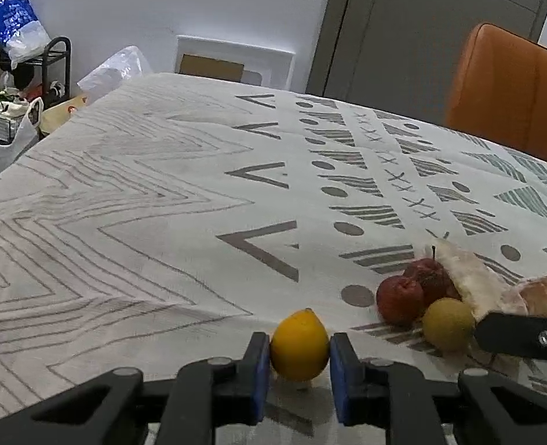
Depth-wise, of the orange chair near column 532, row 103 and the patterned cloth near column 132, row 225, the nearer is the patterned cloth.
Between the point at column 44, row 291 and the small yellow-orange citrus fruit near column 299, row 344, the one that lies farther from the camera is the point at column 44, row 291.
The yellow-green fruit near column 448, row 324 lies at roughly nineteen centimetres from the camera.
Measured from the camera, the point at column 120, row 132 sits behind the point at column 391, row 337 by twelve centimetres.
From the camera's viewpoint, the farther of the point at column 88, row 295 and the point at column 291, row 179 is the point at column 291, row 179.
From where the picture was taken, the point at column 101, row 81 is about one hundred forty-two centimetres away.
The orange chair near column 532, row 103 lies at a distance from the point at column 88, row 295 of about eighty-six centimetres.
